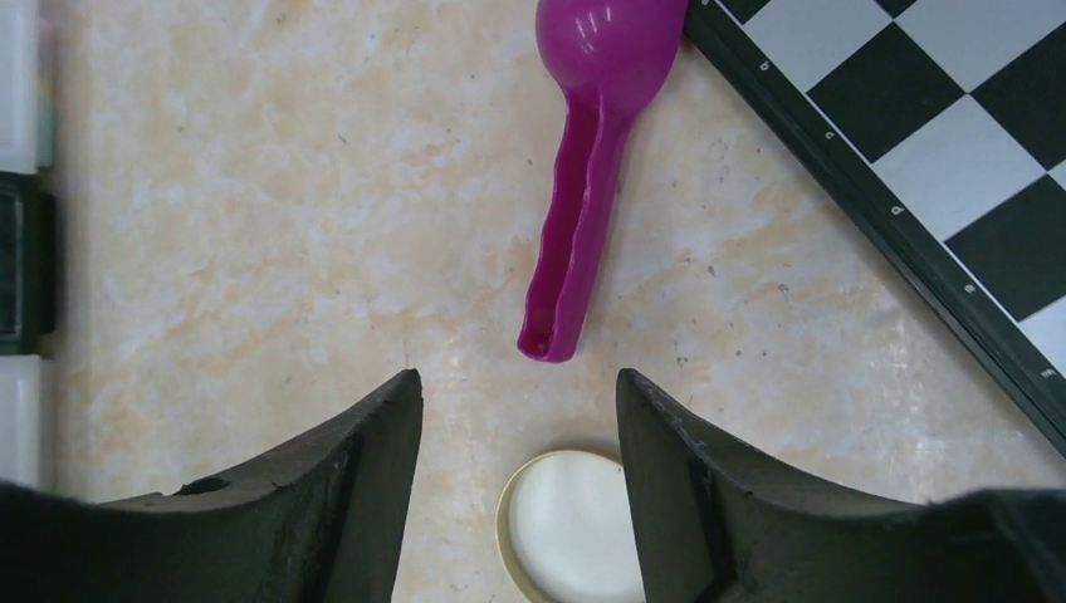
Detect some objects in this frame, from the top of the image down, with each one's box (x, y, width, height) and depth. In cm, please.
1. purple plastic scoop: [518, 0, 170, 362], 20.8 cm
2. black and white checkerboard: [686, 0, 380, 454], 18.5 cm
3. white round lid: [498, 451, 146, 152], 26.1 cm

